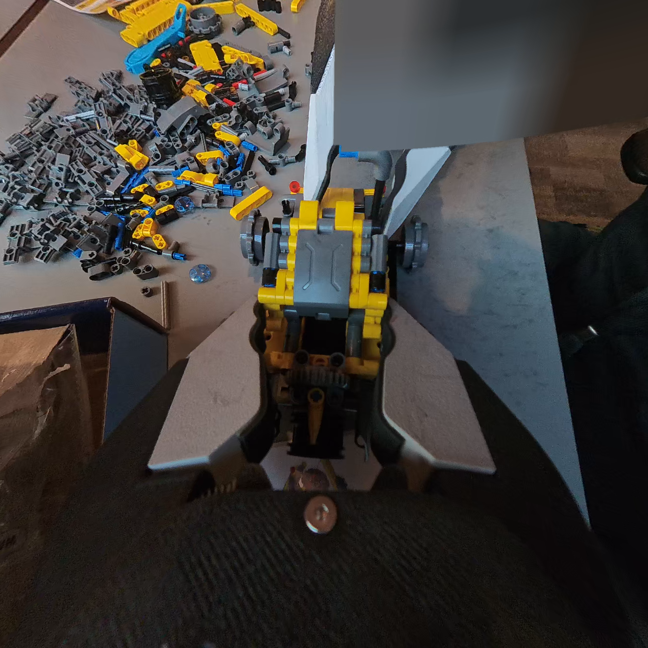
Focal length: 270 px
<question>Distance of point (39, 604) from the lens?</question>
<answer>1.7 in</answer>
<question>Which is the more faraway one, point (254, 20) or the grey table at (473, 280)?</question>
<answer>Point (254, 20)</answer>
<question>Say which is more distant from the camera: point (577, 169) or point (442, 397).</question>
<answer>Point (577, 169)</answer>
